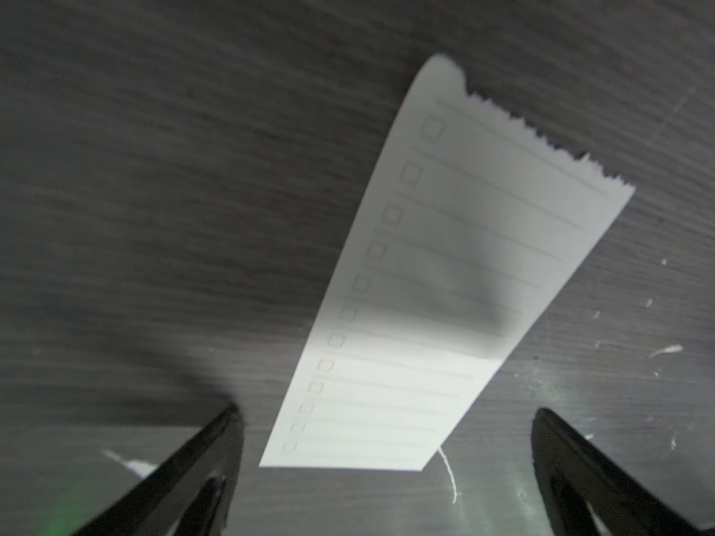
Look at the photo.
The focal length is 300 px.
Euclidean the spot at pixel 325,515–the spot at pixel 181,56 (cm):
16.7
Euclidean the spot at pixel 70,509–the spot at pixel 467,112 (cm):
16.7
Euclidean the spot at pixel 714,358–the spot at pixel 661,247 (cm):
8.9
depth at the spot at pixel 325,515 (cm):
14.2
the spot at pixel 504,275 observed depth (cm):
8.4
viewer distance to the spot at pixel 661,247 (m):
0.086
